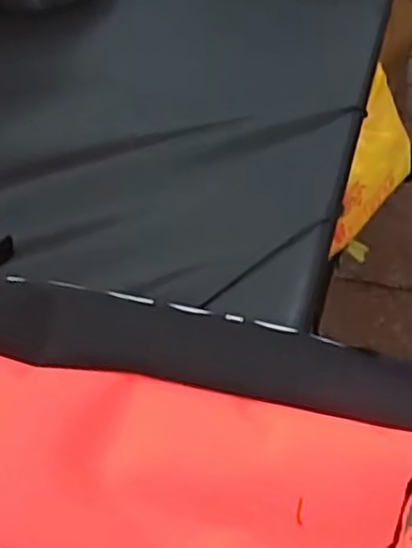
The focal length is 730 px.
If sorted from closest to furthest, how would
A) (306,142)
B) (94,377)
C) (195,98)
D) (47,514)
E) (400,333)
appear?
(47,514), (94,377), (306,142), (195,98), (400,333)

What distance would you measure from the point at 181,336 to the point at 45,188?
0.14 m

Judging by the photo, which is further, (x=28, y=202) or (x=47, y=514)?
(x=28, y=202)

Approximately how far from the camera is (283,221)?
0.40 metres

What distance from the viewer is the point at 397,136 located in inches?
29.58

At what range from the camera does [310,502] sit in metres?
0.29

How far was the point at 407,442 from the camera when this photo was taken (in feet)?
0.99

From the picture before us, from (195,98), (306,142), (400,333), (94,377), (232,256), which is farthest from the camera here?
(400,333)

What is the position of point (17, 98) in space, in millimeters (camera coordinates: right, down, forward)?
(-117, -110, 475)

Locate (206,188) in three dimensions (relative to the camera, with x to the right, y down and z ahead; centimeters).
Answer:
(0.1, -4.8, 41.2)

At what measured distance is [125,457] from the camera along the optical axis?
303mm

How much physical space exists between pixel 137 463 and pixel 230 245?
0.13 m

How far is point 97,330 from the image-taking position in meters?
0.34

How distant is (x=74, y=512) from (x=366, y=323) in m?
0.95

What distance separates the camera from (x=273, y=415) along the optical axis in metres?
0.31

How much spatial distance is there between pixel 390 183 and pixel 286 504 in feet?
1.90

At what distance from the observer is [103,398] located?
1.048 ft

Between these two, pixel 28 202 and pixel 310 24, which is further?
pixel 310 24

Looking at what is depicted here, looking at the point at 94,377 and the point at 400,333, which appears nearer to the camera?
the point at 94,377

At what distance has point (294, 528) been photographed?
288 millimetres

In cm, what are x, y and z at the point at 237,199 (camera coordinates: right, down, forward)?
(1.8, -4.1, 40.4)

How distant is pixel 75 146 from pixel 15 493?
0.22m

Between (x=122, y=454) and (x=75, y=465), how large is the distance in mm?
19
